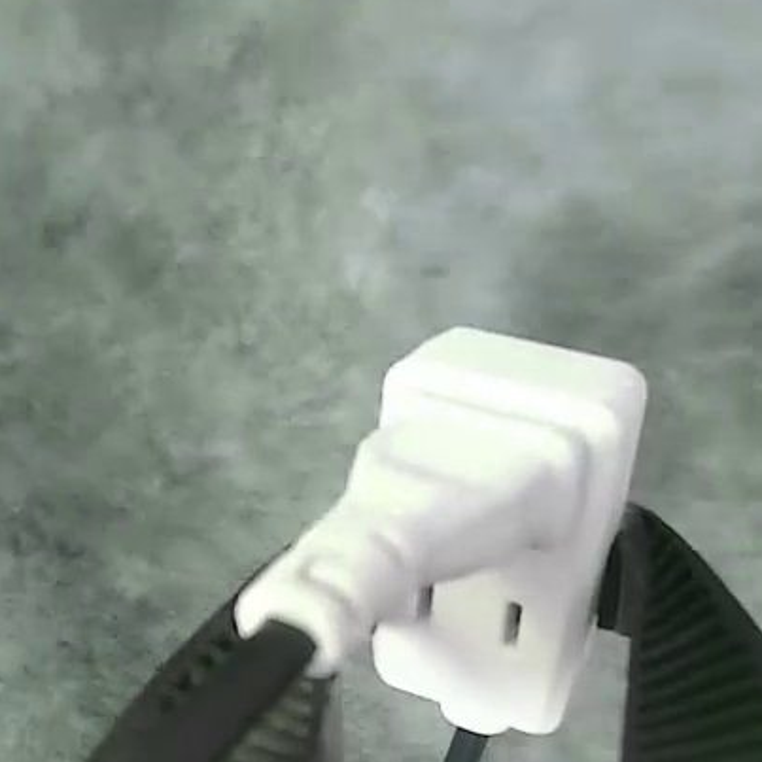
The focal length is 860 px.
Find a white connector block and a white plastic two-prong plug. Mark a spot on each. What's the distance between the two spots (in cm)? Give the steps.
White connector block: at (492, 645), depth ~ 11.6 cm
White plastic two-prong plug: at (466, 536), depth ~ 9.5 cm
Gap in the image plane ~ 1.9 cm
Depth gap = 11.6 - 9.5 = 2.1 cm
Straight-line distance = sqrt(gap in the image plane**2 + depth gap**2) = sqrt(1.9**2 + 2.1**2) = 2.8 cm
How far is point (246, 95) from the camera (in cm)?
13.8
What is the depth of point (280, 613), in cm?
8.2
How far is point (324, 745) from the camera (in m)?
0.086
